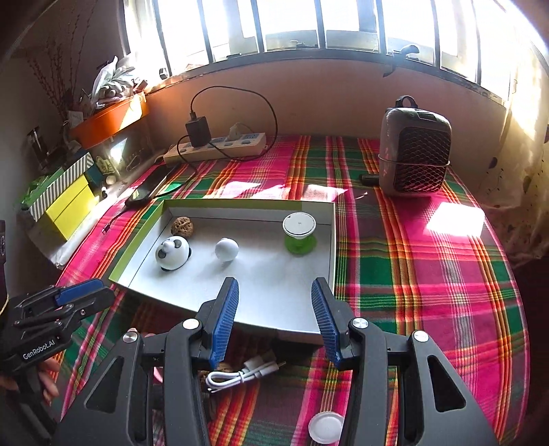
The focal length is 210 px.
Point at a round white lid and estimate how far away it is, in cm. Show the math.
Location: (298, 223)
Endpoints: (283, 222), (315, 225)
Apparent size = sqrt((315 - 283)**2 + (225 - 222)**2) = 32 px
Physical size ~ 3.4 cm
Distance = focal length * physical size / apparent size = 210 * 3.4 / 32 = 22.3 cm
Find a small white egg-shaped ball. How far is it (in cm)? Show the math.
Location: (225, 248)
Endpoints: (218, 241), (234, 258)
Apparent size = sqrt((234 - 218)**2 + (258 - 241)**2) = 23 px
Physical size ~ 2.5 cm
Distance = focal length * physical size / apparent size = 210 * 2.5 / 23 = 22.8 cm
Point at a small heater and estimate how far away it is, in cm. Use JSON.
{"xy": [416, 138], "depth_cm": 20.5}
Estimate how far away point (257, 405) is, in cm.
12.7
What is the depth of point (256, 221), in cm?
27.4
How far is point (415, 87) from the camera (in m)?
0.312
